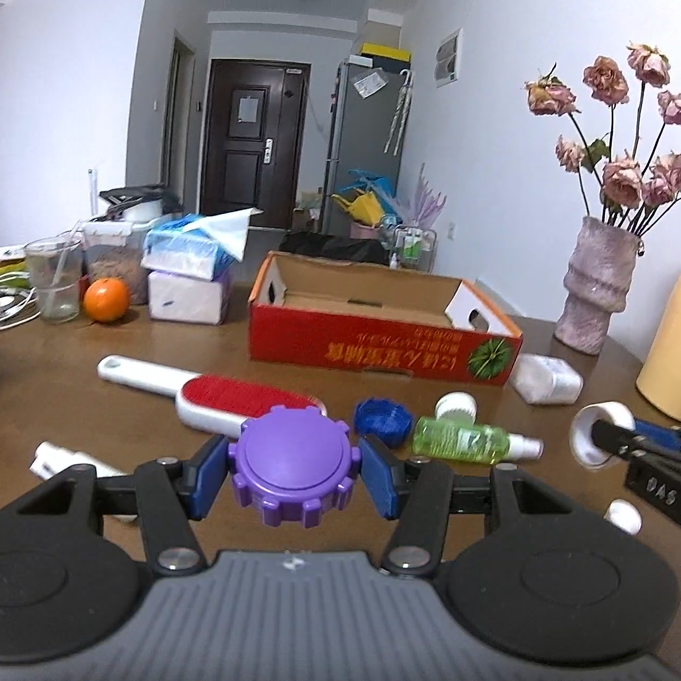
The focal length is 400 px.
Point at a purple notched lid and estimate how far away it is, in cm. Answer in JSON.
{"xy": [292, 463], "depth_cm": 13.1}
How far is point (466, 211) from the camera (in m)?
1.686
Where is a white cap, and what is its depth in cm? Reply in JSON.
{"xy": [456, 407], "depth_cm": 34.2}
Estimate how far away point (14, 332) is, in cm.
43.8
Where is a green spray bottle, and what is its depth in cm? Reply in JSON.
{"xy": [472, 441], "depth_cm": 30.9}
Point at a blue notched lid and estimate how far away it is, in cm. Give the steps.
Pixel: (383, 420)
Endpoints: (354, 409), (410, 431)
Size in pixels = sqrt((410 - 354)^2 + (431 - 409)^2) = 60 px
Real size ≈ 5.4 cm
Depth = focal length * real size / size in pixels = 400 * 5.4 / 60 = 36.0 cm
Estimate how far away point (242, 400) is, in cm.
32.8
